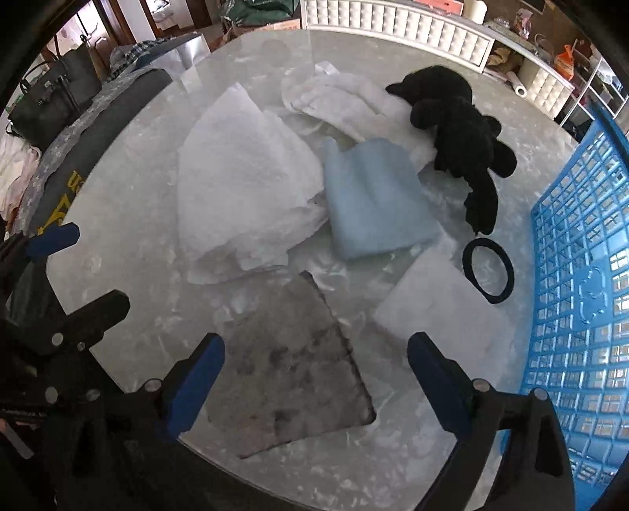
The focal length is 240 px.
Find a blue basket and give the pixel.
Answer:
(581, 298)

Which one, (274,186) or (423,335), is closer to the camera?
(423,335)

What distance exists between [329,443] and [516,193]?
25.6 centimetres

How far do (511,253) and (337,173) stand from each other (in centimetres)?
14.9

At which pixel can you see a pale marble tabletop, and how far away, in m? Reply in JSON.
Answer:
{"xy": [130, 275], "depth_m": 0.156}

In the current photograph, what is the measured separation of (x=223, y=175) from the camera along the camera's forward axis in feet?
0.436

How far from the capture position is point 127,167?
0.196 metres

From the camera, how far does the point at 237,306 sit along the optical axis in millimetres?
145

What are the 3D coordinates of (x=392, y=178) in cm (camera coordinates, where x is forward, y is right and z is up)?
(15.1, 5.2, 6.1)

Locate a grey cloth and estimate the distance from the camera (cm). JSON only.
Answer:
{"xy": [291, 373], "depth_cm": 12.1}

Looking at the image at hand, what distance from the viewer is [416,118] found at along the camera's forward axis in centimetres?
14.1

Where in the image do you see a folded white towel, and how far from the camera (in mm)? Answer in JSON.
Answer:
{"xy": [244, 177], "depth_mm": 130}

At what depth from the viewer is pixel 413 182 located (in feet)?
0.489

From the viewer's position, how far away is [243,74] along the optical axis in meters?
0.233

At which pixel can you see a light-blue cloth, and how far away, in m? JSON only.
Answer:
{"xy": [374, 196], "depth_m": 0.151}

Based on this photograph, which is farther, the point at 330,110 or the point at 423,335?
the point at 330,110

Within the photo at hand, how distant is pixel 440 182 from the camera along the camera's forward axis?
16.4cm

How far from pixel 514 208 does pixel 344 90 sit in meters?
0.187

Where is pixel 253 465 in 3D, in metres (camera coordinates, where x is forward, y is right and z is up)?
(0.113, -0.040, -0.127)

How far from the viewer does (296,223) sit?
0.133 metres

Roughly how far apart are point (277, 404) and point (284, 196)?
0.376ft
